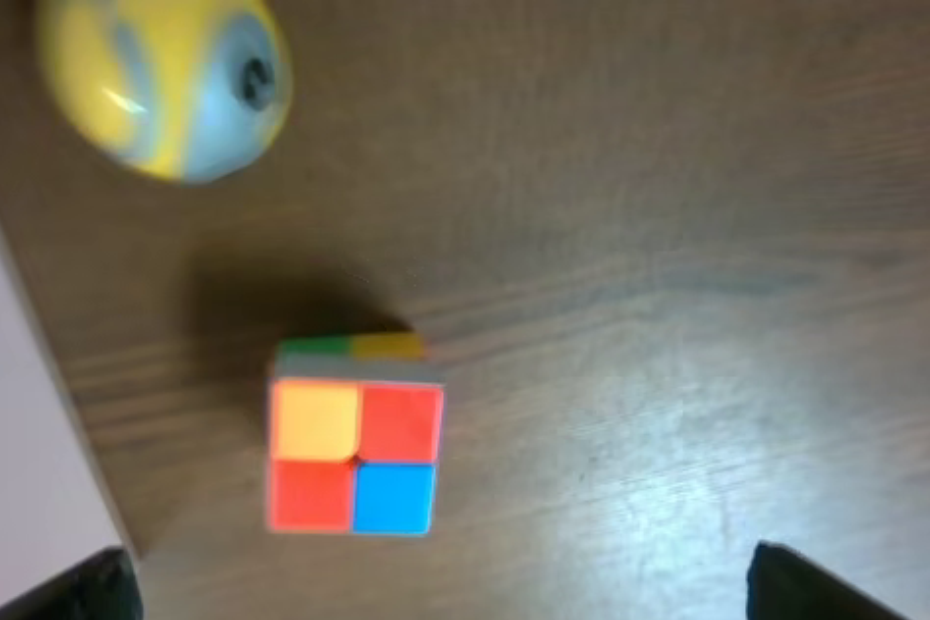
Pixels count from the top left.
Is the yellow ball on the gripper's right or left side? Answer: left
